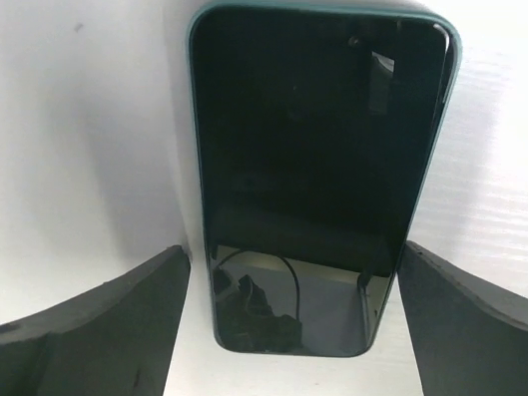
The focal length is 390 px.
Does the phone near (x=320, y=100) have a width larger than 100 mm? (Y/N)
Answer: N
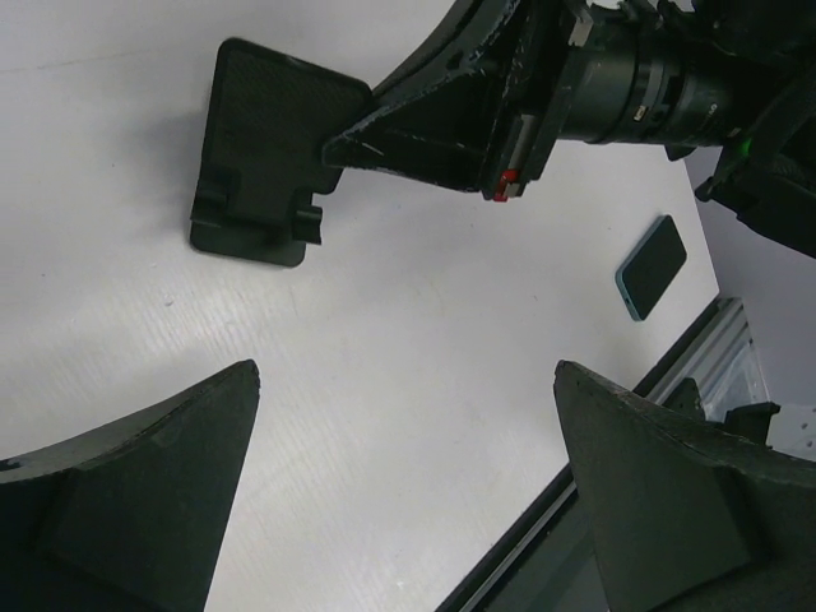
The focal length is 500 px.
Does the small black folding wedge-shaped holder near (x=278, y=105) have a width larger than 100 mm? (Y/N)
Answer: N
